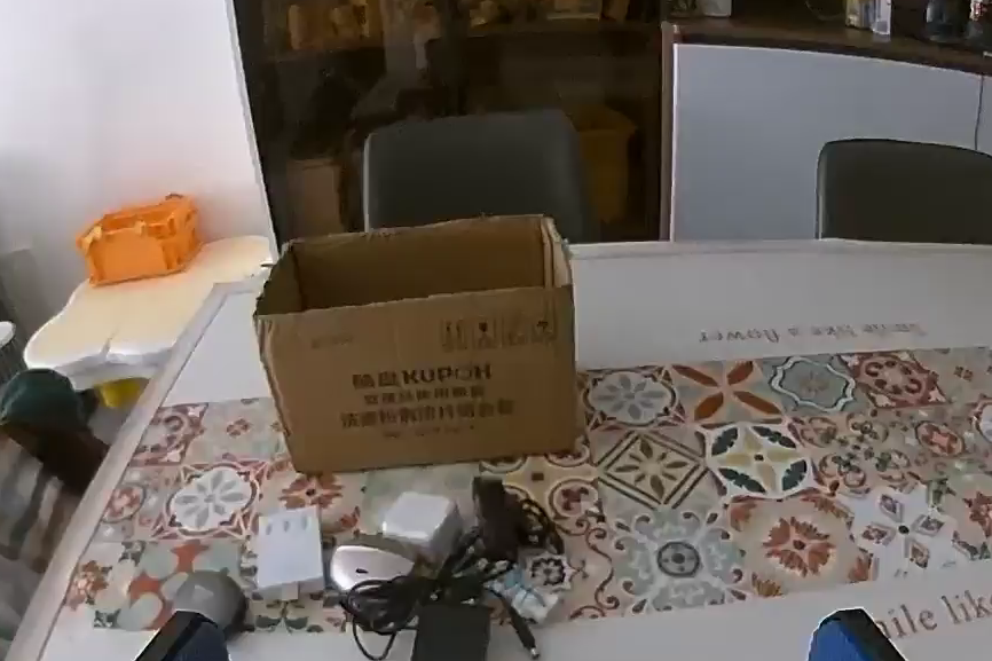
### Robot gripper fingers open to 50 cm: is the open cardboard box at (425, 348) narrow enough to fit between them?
yes

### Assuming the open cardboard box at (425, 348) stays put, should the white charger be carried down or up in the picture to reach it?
up

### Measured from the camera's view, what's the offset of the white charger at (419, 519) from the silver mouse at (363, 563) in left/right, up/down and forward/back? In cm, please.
3.4 cm to the right / 2.5 cm up / 3.0 cm forward

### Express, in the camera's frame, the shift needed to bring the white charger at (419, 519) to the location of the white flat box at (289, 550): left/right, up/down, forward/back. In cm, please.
9.5 cm to the left / 2.4 cm down / 0.1 cm back

